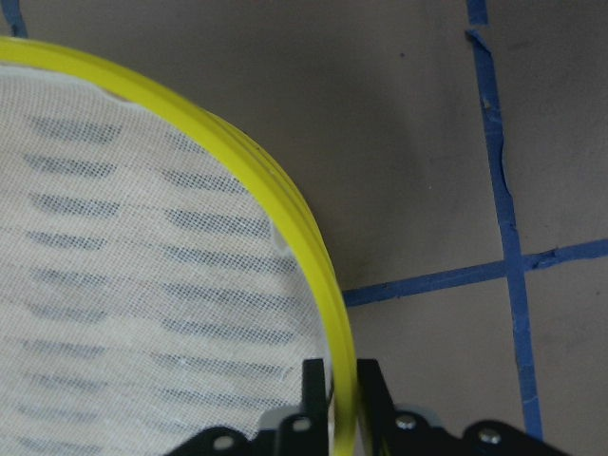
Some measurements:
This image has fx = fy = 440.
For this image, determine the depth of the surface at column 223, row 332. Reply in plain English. The distance between the lens and the surface at column 223, row 332 is 16.6 centimeters.
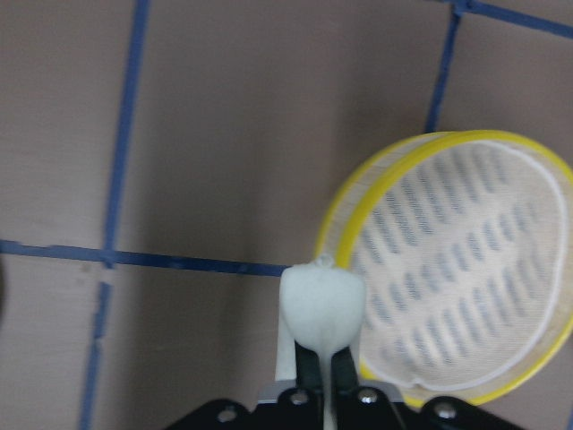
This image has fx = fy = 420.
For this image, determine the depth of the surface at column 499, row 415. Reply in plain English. The distance between the lens and the surface at column 499, row 415 is 42.1 centimeters.
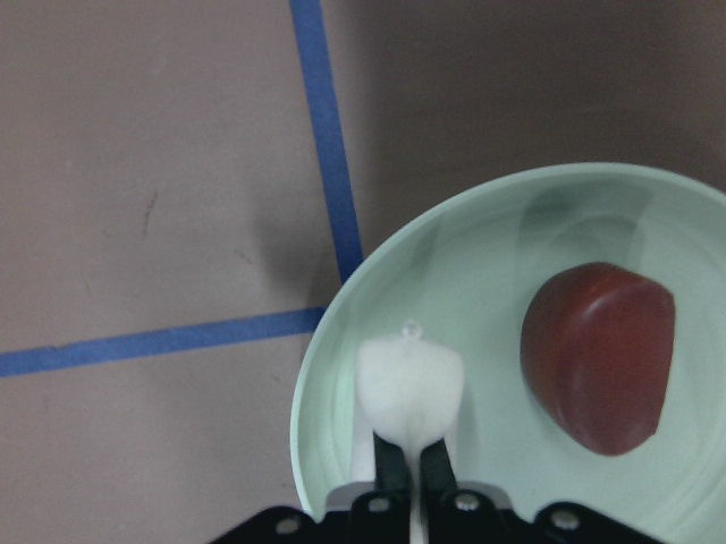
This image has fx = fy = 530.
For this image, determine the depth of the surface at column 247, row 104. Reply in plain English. The distance between the lens and the surface at column 247, row 104 is 18.2 centimeters.
